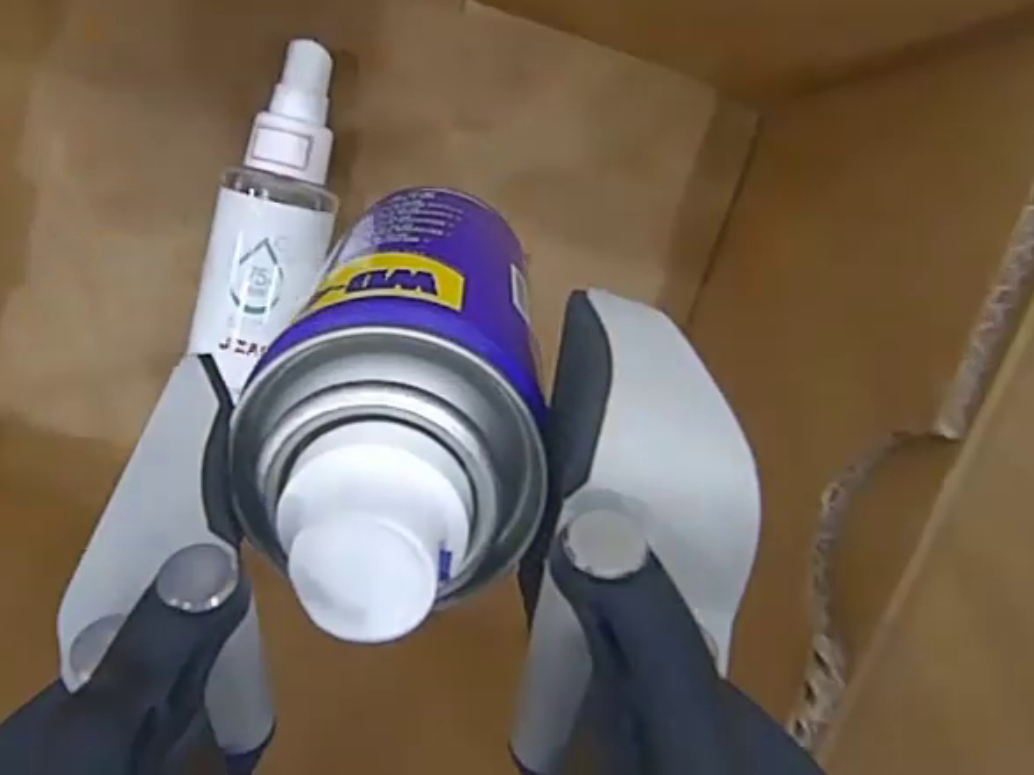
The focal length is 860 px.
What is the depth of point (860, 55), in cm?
22.4
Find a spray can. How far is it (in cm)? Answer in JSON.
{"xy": [407, 527], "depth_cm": 9.1}
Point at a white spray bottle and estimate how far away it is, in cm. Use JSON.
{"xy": [275, 205], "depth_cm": 27.1}
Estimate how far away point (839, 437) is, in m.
0.209
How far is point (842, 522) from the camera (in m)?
0.198
